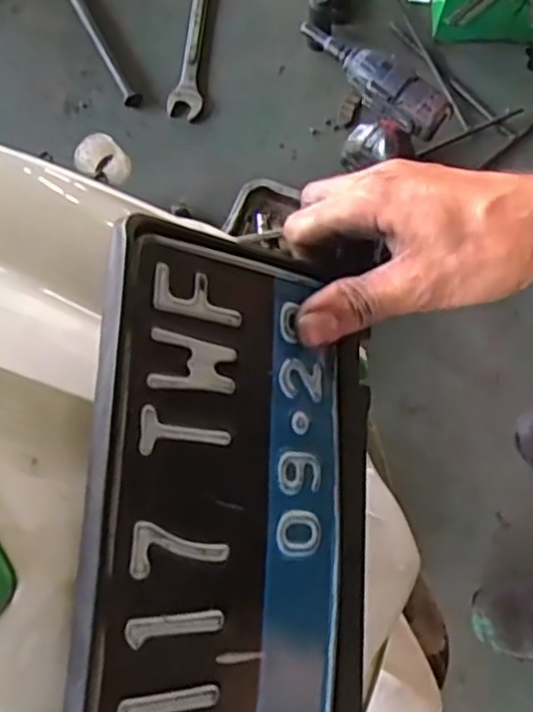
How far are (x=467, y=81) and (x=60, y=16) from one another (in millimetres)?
716

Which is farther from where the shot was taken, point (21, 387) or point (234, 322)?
point (234, 322)

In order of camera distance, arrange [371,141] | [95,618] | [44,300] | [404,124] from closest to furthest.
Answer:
[95,618]
[44,300]
[404,124]
[371,141]

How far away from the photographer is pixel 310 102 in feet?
3.791

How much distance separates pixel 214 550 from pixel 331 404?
0.089 m

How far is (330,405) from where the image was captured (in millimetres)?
330

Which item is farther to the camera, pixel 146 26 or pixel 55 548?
pixel 146 26

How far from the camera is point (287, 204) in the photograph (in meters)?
1.122

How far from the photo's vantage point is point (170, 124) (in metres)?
1.171

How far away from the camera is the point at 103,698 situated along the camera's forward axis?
0.248 m

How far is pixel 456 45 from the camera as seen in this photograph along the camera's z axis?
1.197 metres

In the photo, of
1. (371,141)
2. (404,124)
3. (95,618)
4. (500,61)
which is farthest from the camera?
(500,61)

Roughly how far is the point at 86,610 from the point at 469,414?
2.965 feet

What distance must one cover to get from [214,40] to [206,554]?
111.7 cm

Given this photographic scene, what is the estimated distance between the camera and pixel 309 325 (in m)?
0.315

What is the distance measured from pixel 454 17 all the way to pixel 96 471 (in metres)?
1.133

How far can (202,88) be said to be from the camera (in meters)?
1.179

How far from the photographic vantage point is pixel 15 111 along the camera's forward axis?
1192 millimetres

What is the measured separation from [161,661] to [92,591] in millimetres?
39

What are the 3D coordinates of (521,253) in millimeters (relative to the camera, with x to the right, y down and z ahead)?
(108, -44, 299)

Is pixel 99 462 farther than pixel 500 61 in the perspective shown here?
No

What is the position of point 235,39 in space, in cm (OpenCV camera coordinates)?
(-5.4, -55.0, 120.3)

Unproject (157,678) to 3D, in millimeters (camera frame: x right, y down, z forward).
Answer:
(-39, 114, 261)
